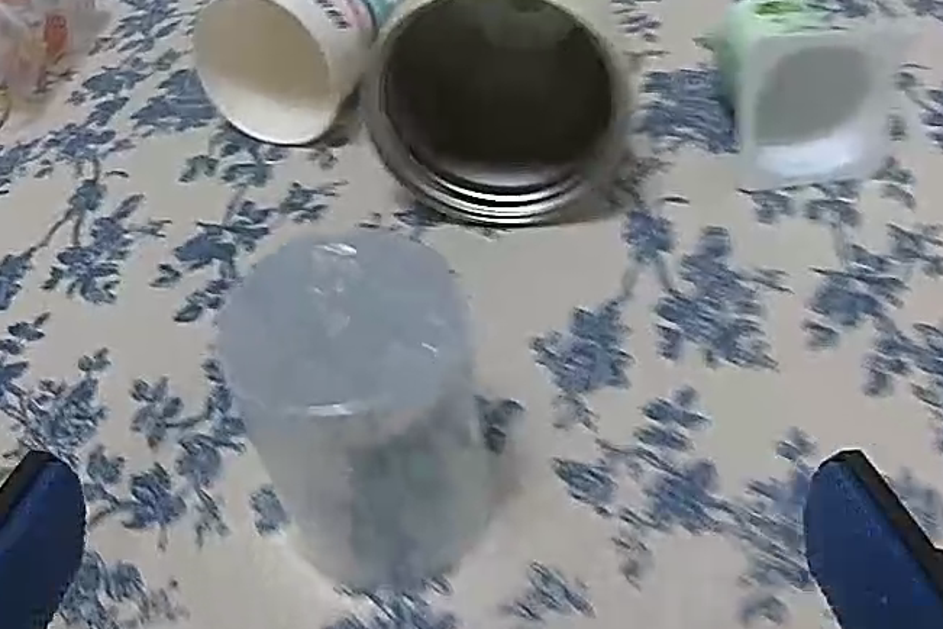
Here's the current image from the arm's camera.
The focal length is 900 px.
In a left-to-right mirrored copy of this picture, which half holds the white paper cup seen at (x=284, y=45): left or right? right
Would it be correct to say the white paper cup seen at (x=284, y=45) sits farther from the lens than the translucent plastic cup seen at (x=348, y=339)? yes
If paint floods the photo upward from the bottom, does the translucent plastic cup seen at (x=348, y=339) stay clear of it longer than the white paper cup seen at (x=284, y=45)? no
If a ripple spread out evenly in all directions from the camera, which object would it pass first, the translucent plastic cup seen at (x=348, y=339) or the white paper cup seen at (x=284, y=45)? the translucent plastic cup
